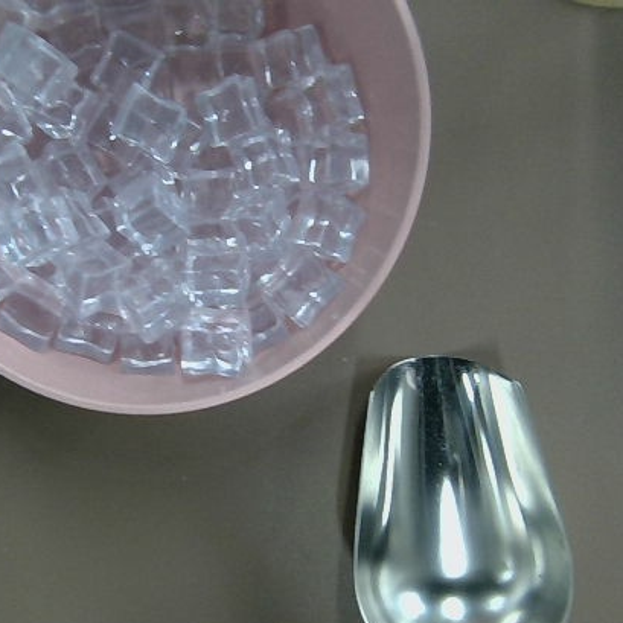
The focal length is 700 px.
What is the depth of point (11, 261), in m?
0.279
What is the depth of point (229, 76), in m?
0.292
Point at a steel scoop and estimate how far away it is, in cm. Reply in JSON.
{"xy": [462, 562], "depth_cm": 32.6}
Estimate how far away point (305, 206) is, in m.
0.286
